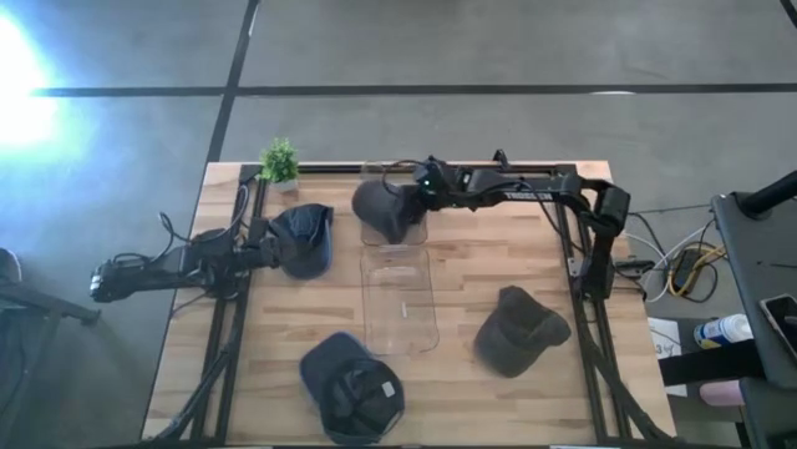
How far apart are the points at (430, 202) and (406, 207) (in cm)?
6.3
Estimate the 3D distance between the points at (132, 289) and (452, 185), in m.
0.773
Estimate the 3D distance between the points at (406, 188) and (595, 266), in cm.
45.7
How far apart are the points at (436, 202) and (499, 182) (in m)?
0.181
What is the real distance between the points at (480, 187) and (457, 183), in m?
0.054
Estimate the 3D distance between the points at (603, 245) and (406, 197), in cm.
42.9
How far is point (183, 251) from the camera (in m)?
0.838
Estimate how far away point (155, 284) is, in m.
0.905
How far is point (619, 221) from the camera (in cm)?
69.5
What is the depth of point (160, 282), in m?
0.908
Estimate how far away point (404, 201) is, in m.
0.933
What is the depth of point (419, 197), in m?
0.955
